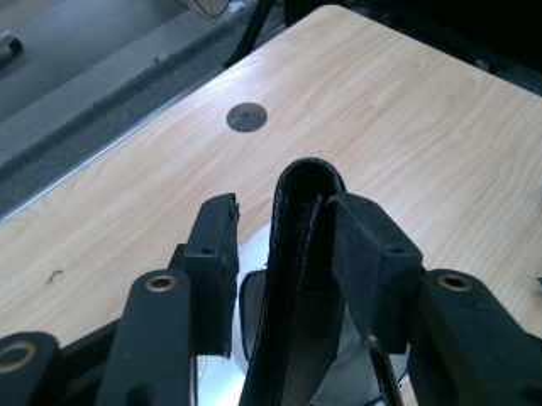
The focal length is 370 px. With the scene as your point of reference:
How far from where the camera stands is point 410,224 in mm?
358

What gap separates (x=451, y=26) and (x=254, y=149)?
1.280 meters

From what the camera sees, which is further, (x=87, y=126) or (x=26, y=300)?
(x=87, y=126)

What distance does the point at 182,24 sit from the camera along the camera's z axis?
1538 mm

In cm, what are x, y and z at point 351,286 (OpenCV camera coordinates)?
(1.9, 2.0, 9.1)

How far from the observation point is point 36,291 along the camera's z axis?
0.339m

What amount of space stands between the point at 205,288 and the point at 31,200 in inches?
50.25

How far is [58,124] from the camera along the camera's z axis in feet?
4.165

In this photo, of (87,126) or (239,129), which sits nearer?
(239,129)

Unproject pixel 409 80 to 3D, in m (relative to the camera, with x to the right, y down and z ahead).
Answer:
(0.168, -0.151, 0.460)

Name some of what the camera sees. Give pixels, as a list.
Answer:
- case [305,254]

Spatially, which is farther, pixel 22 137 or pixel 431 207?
pixel 22 137

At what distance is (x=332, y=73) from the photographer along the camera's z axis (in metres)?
0.473

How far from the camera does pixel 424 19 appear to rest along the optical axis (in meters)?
1.394

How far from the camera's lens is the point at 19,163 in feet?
3.901

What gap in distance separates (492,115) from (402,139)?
108 millimetres

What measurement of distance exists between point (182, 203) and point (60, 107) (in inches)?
47.84

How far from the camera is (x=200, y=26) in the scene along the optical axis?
5.010ft
